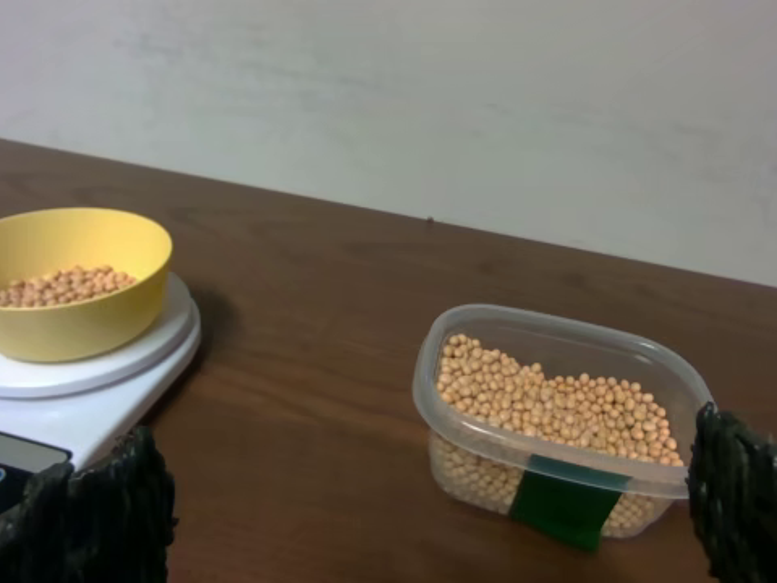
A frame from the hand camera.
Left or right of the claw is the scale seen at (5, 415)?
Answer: For the scale, it's left.
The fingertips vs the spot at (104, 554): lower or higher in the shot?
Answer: In the shot, the fingertips appear higher than the spot at (104, 554).
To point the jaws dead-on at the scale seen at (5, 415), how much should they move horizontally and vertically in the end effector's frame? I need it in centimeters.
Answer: Move the gripper 21.6 centimetres to the left and 10.3 centimetres down.
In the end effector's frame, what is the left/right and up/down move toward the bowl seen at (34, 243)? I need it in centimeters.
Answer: The sideways and vertical offset from the gripper's axis to the bowl seen at (34, 243) is 24.7 centimetres to the left and 4.2 centimetres down.
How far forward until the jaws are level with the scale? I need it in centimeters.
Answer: Roughly 14.8 centimetres.
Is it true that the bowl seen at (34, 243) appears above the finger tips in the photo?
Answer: Yes.
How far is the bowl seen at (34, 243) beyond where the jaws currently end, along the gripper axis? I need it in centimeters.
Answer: 24.4 centimetres or so.
